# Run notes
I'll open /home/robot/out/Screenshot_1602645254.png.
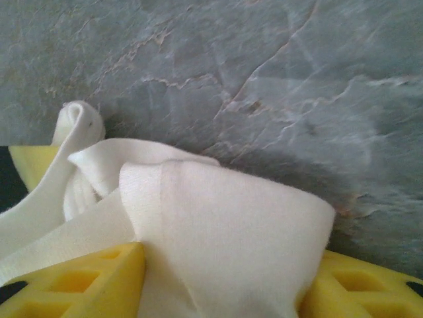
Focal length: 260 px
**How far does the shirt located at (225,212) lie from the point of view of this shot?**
0.076 meters

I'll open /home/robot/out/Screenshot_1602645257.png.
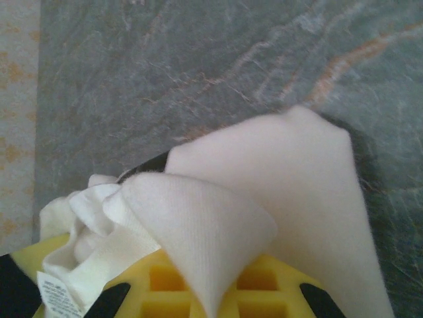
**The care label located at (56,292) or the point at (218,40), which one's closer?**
the care label located at (56,292)

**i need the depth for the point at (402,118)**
0.087 meters

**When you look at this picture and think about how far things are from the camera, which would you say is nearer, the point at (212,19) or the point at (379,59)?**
the point at (379,59)

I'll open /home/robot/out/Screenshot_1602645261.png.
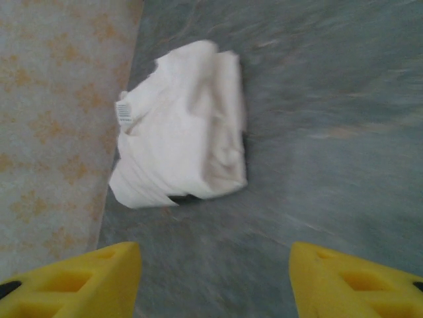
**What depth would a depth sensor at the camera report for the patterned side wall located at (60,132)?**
0.474 meters

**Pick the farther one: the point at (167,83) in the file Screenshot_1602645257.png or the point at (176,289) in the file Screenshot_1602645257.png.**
the point at (167,83) in the file Screenshot_1602645257.png

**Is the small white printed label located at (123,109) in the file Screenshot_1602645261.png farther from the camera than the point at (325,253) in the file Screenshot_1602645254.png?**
yes

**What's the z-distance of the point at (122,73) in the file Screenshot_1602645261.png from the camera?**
0.547 meters

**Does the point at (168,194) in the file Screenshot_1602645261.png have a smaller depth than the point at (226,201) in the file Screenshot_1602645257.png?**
no

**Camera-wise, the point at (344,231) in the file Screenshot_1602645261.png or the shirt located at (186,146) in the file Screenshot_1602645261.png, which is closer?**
the point at (344,231) in the file Screenshot_1602645261.png

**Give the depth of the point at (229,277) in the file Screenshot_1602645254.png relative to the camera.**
0.075 meters

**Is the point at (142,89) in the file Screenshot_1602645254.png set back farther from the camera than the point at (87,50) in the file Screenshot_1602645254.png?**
no

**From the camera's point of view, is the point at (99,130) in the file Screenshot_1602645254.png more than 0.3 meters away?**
no

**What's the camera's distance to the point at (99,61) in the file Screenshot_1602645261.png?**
0.509 meters

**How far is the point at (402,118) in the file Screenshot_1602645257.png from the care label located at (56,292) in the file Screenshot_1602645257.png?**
0.161 meters

